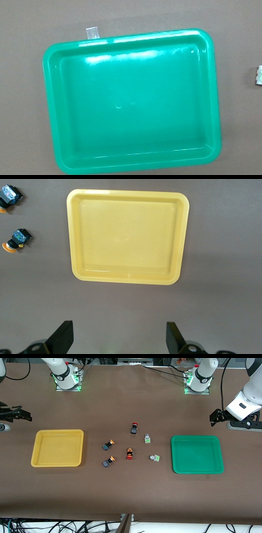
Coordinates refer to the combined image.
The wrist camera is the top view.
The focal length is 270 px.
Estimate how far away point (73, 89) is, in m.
0.553
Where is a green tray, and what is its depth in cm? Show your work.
Position in the image: (131, 101)
Opposite edges: (48, 111), (217, 94)
Apparent size = √((217 - 48)² + (111 - 94)²) = 170 px
True size ≈ 33.3 cm
Distance = focal length × true size / apparent size = 270 × 33.3 / 170 = 52.9 cm
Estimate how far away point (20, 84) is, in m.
0.560
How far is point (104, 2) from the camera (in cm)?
53.3
